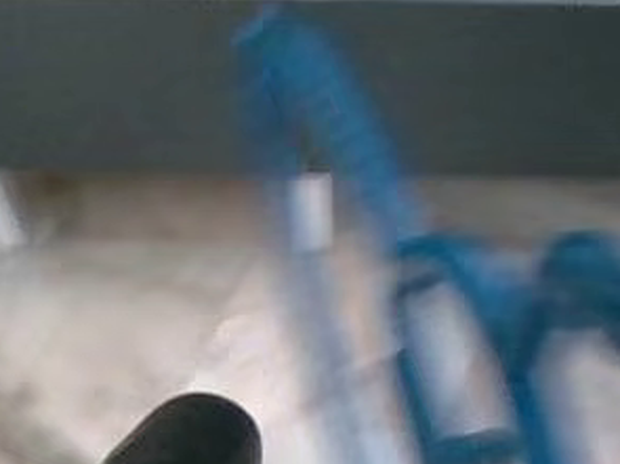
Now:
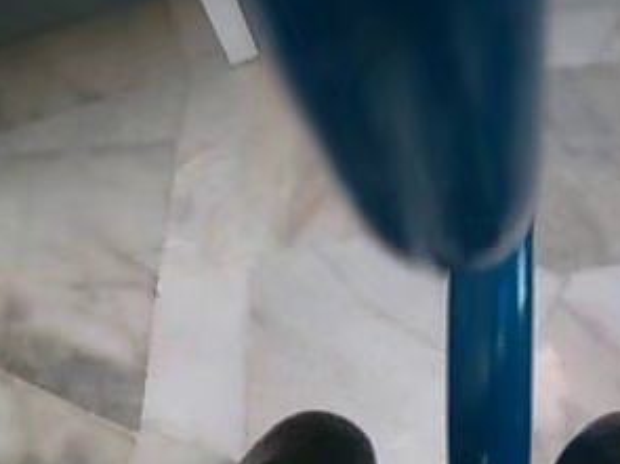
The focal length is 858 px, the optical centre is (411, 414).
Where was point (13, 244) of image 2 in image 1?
[48, 337]
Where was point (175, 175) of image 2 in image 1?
[221, 323]
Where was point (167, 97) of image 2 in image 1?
[236, 256]
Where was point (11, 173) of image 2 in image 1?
[71, 275]
